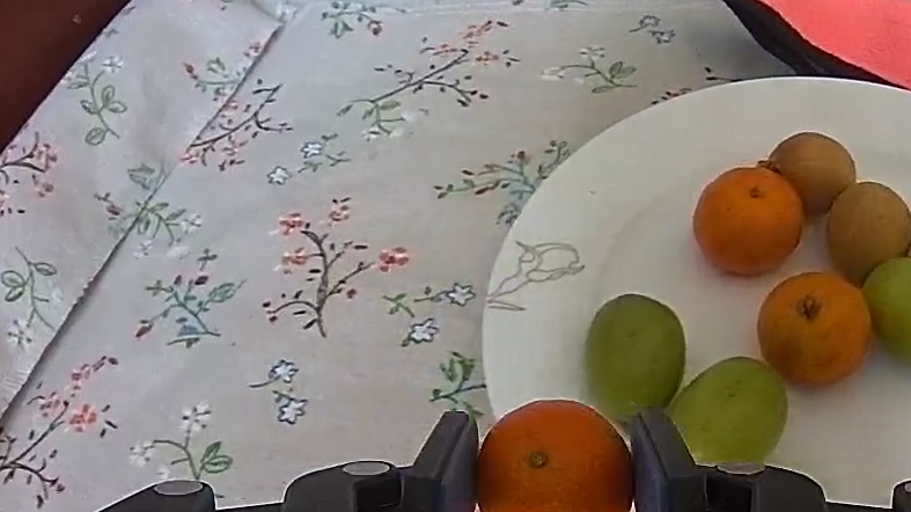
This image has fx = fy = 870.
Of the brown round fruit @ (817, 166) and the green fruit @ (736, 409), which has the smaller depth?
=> the green fruit
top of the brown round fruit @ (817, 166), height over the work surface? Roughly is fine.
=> 3 cm
